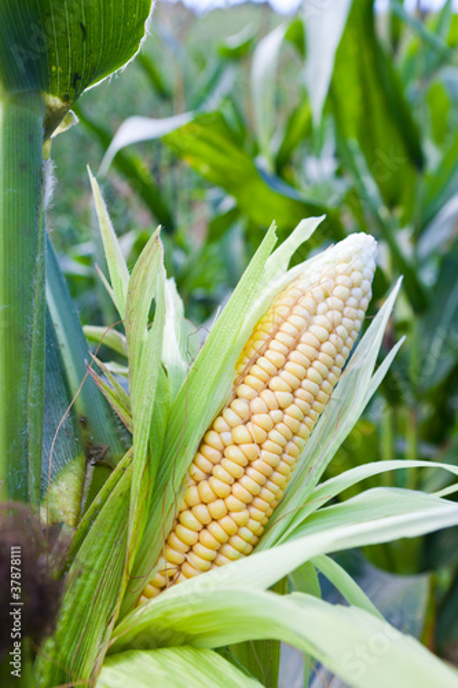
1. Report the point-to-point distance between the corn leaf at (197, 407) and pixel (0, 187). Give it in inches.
The 3D distance between the corn leaf at (197, 407) and pixel (0, 187) comes to 4.5 in.
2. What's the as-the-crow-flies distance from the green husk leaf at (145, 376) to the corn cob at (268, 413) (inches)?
A string stretched from the green husk leaf at (145, 376) to the corn cob at (268, 413) would measure 2.2 in.
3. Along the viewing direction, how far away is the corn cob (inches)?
The z-distance from the camera to the corn cob is 13.4 in.
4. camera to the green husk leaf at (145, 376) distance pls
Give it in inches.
In this image, the depth of the green husk leaf at (145, 376) is roughly 12.5 in.
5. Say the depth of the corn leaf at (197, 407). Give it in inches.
The estimated depth of the corn leaf at (197, 407) from the camera is 13.3 in.
